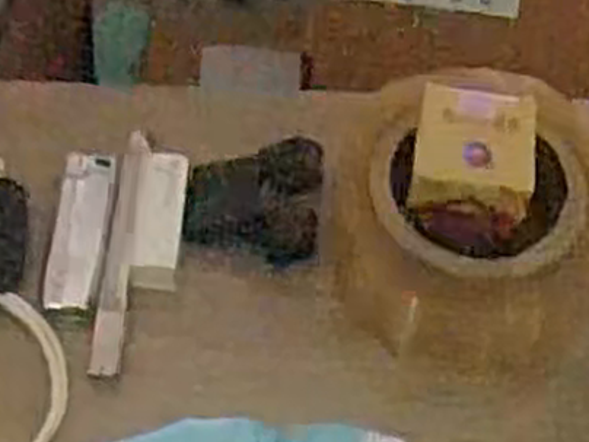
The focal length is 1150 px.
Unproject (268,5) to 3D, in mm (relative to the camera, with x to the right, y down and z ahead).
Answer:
(-27, -226, 1203)

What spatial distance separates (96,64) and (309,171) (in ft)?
2.209

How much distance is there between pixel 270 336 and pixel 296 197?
0.062m

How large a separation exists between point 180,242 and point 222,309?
0.034 m

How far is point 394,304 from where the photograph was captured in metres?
0.486

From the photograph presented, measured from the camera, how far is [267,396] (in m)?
0.490

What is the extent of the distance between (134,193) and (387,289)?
0.396 feet

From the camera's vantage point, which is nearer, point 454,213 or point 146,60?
point 454,213

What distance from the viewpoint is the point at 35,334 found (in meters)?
0.485

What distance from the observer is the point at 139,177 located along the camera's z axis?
0.518m

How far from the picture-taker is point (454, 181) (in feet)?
1.482

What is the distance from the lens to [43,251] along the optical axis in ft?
1.676

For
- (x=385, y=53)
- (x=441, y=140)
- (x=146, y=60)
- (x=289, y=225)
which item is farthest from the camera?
(x=146, y=60)

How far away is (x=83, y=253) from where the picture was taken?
1.659 ft

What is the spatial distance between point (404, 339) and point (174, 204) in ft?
0.378

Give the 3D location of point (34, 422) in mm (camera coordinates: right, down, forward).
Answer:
(-104, 81, 471)

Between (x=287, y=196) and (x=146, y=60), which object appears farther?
(x=146, y=60)

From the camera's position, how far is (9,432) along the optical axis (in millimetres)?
472

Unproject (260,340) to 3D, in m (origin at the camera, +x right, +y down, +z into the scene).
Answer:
(-0.015, 0.052, 0.499)

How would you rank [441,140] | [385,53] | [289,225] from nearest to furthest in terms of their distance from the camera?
[441,140] → [289,225] → [385,53]

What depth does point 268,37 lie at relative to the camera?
1.210m

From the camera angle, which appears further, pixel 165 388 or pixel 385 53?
pixel 385 53

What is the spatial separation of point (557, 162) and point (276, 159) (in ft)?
0.407
